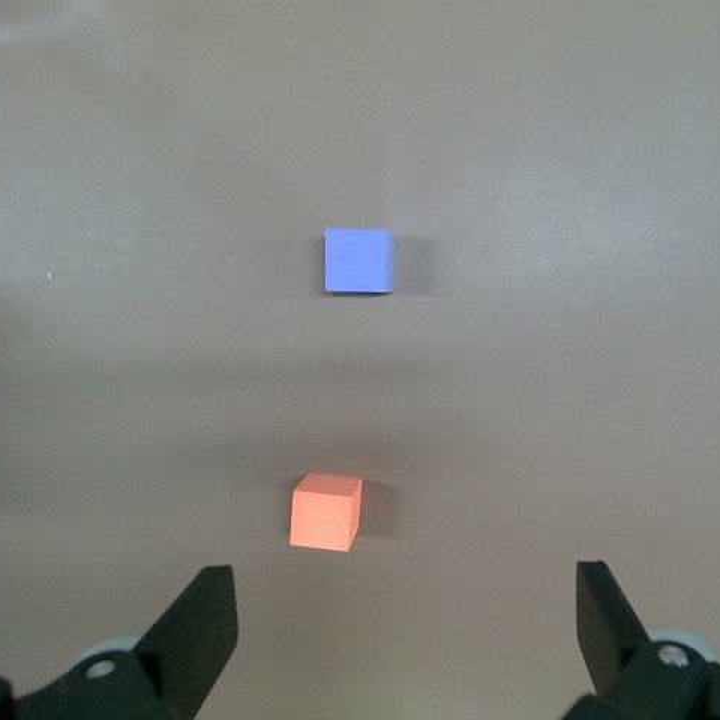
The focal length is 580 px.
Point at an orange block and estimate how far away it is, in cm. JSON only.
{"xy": [326, 503], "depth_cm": 59.9}
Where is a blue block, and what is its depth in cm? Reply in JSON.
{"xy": [359, 255], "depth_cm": 55.9}
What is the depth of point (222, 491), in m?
0.67
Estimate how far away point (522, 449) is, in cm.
64.4
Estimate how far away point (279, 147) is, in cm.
61.0
